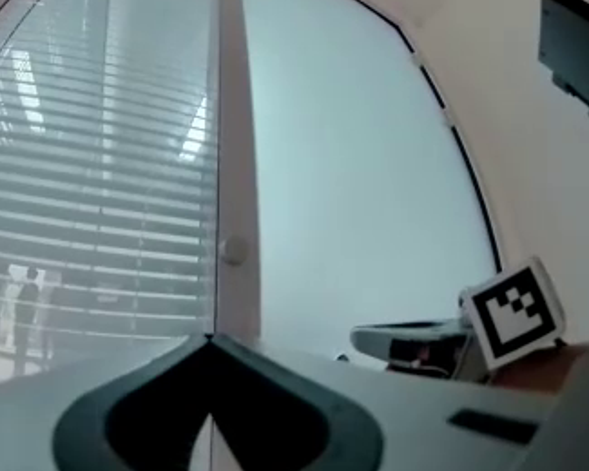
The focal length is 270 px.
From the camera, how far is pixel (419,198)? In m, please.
About 0.682 meters.
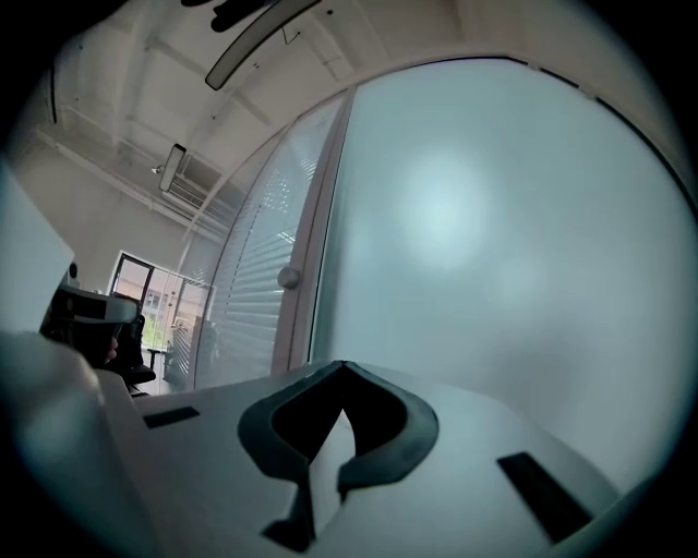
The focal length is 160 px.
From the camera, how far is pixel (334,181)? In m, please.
About 0.284 meters.
